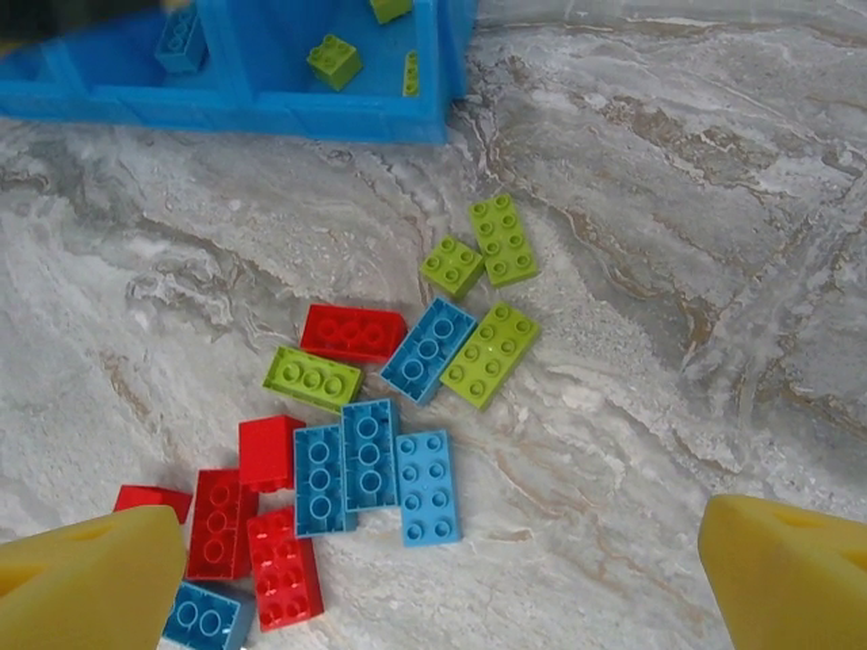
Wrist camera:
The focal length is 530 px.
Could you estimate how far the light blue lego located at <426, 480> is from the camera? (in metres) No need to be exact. Approx. 0.31 metres.
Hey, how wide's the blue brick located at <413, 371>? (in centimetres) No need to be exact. Approx. 3 centimetres.
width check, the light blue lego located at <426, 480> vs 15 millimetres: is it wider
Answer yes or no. Yes.
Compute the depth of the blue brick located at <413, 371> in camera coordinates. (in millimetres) Approx. 335 millimetres.
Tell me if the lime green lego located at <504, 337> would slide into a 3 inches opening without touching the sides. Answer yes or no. Yes.
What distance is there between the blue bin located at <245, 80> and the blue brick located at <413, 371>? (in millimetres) Approx. 238 millimetres.
